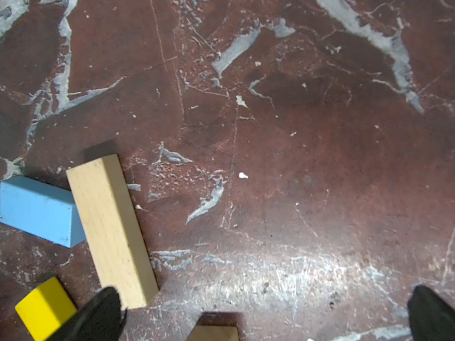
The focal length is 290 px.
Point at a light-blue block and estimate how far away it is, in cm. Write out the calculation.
Pixel: (39, 210)
Edge pixels: (34, 234), (51, 186)
Apparent size = √((51 - 34)² + (234 - 186)²) = 51 px
Real size ≈ 3.2 cm
Distance from the camera = focal length · real size / apparent size = 290 · 3.2 / 51 = 18.2 cm
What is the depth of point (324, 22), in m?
0.15
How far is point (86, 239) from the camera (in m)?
0.19
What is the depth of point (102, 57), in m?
0.19
